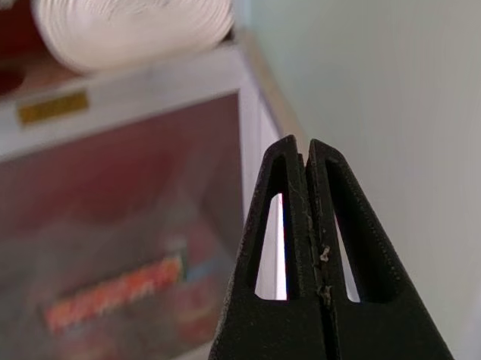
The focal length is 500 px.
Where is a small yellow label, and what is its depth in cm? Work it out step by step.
Pixel: (35, 112)
Opposite edges: (18, 116), (87, 100)
Size in the image = √((87 - 18)² + (116 - 100)²) = 71 px
True size ≈ 9.0 cm
Distance = focal length · true size / size in the image = 500 · 9.0 / 71 = 63.4 cm
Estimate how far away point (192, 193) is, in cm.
88.3
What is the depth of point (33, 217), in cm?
74.8
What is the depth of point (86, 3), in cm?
65.0
